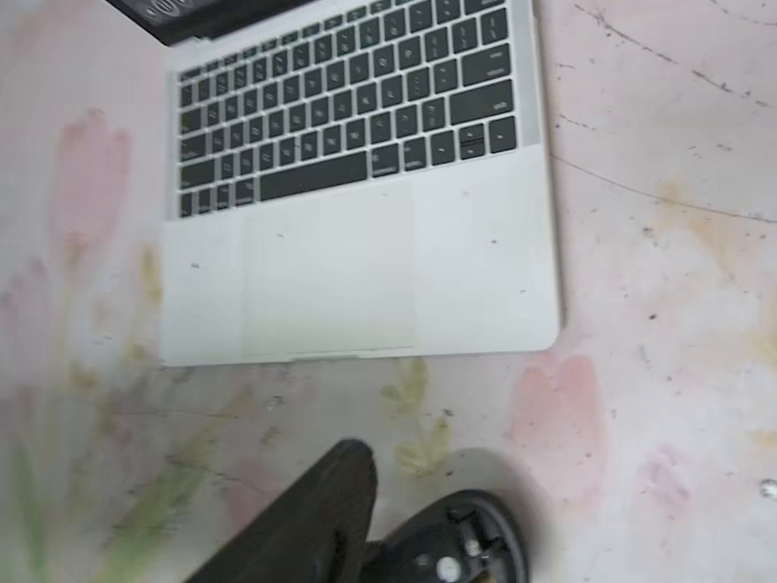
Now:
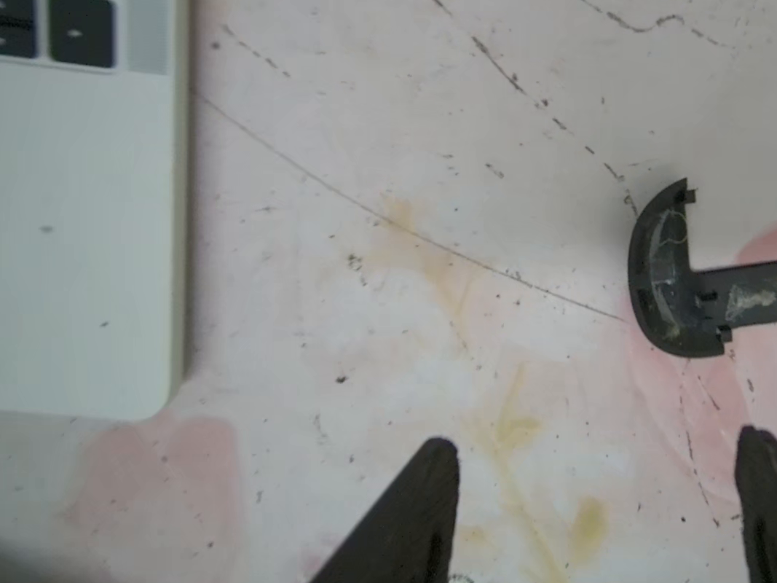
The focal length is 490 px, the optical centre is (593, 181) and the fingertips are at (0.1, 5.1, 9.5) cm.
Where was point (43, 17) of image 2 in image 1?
[487, 134]
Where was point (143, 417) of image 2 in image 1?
[543, 348]
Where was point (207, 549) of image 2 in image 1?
[586, 459]
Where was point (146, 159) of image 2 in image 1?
[535, 191]
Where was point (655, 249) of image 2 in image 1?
out of view
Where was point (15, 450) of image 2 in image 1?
[482, 391]
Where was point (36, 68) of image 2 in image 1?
[485, 160]
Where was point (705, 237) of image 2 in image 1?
out of view
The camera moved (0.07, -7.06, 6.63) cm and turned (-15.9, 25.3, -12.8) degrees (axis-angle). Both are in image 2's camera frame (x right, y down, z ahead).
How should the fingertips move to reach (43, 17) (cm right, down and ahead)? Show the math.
Match in image 1: (487, 134)
Lens distortion: small
Corrected for the turn = (487, 134) rotated by (15.9, -25.3, 12.8) degrees = (232, -102)
Disparity in x = 232 - 43 = 189 px
Pixels from centre = 232 - 593 = -361 px
Depth = (focal length × move right - pixels from centre × move ahead) / disparity = (490 × 0.07 - (-361) × 6.63) / 189 = (34.3 - (-2393.43)) / 189 = 2427.73 / 189 = 12.8 cm
Right of the camera ≈ -14.5 cm
Down from the camera ≈ -4.0 cm
From the fingertips = (right, down, depth) - fingertips = (-14.5, -4.0, 12.8) - (0.1, 5.1, 9.5) = (-14.6, -9.1, 3.3) cm
Between the fingers? no
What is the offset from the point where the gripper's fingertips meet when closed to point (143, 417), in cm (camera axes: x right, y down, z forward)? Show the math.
Match in image 1: (543, 348)
Lens distortion: small
Corrected for the turn = (543, 348) rotated by (15.9, -25.3, 12.8) degrees = (281, 177)
Disparity in y = 177 - 417 = -240 px
Pixels from centre = 177 - 181 = -4 px
Depth = (focal length × move down - pixels from centre × move ahead) / disparity = (490 × (-7.06) - (-4) × 6.63) / (-240) = (-3459.4 - (-26.52)) / (-240) = -3432.88 / (-240) = 14.3 cm
Right of the camera ≈ -13.2 cm
Down from the camera ≈ 6.4 cm
From the fingertips = (right, down, depth) - fingertips = (-13.2, 6.4, 14.3) - (0.1, 5.1, 9.5) = (-13.3, 1.3, 4.8) cm
Between the fingers? no
